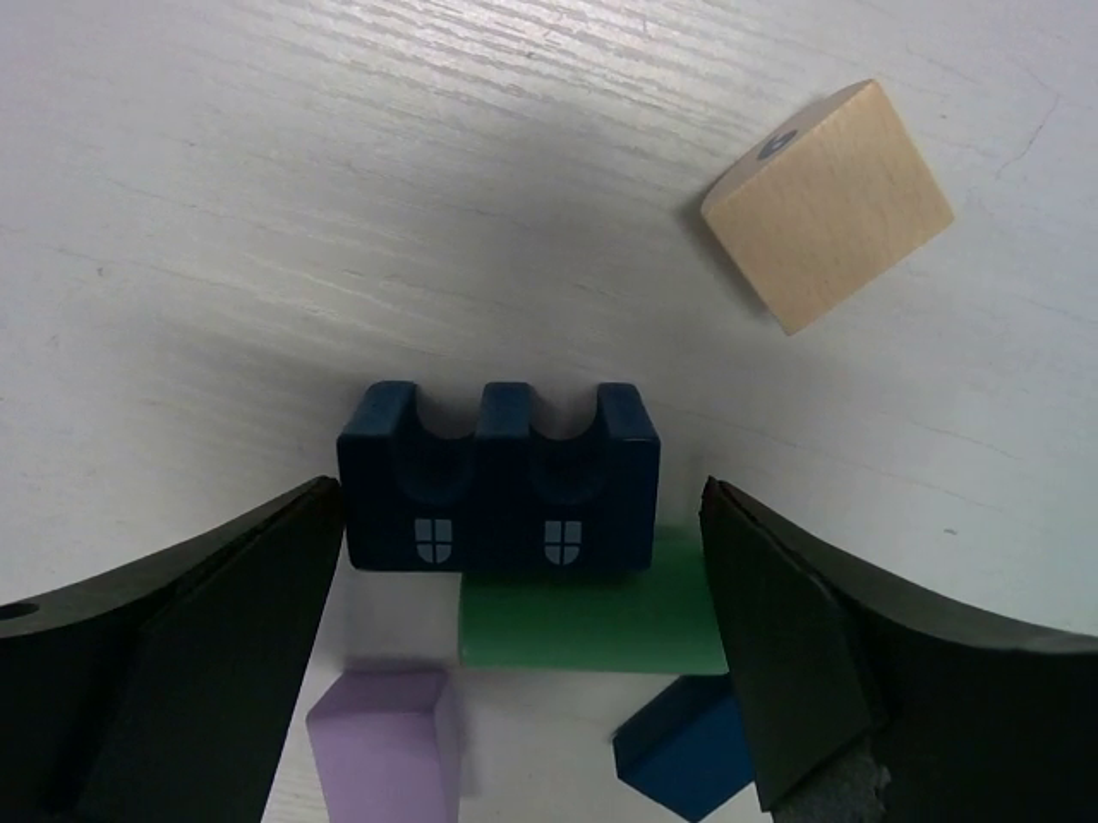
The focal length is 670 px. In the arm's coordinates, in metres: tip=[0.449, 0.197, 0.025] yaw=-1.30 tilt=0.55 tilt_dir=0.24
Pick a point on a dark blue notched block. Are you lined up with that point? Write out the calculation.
Dark blue notched block: at (505, 498)
Where the gripper would land: (521, 496)
Error right in the image ≈ -0.002 m
Error up in the image ≈ 0.010 m
Image right, in the arm's axes = (cos(yaw), sin(yaw)) = (cos(-1.30), sin(-1.30)) = (0.267, -0.964)
Image up, in the arm's axes = (-sin(yaw), cos(yaw)) = (0.964, 0.267)
Move = error right × image right + error up × image up = -0.002 × (0.267, -0.964) + 0.010 × (0.964, 0.267) = (0.009, 0.005) m
Goal = tip + move = (0.449, 0.197) + (0.009, 0.005) = (0.458, 0.202) m
Length of the move = √(0.009² + 0.005²) = 0.010 m
Lined up (within 0.02 m)? 0.010 < 0.02, so yes
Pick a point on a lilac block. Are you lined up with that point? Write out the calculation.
Lilac block: at (383, 729)
Where the gripper would land: (521, 496)
Error right in the image ≈ -0.031 m
Error up in the image ≈ -0.053 m
Image right, in the arm's axes = (cos(yaw), sin(yaw)) = (cos(-1.30), sin(-1.30)) = (0.267, -0.964)
Image up, in the arm's axes = (-sin(yaw), cos(yaw)) = (0.964, 0.267)
Move = error right × image right + error up × image up = -0.031 × (0.267, -0.964) + (-0.053) × (0.964, 0.267) = (-0.059, 0.016) m
Goal = tip + move = (0.449, 0.197) + (-0.059, 0.016) = (0.390, 0.213) m
Length of the move = √((-0.059)² + 0.016²) = 0.061 m
Lined up (within 0.02 m)? 0.061 ≥ 0.02, so no
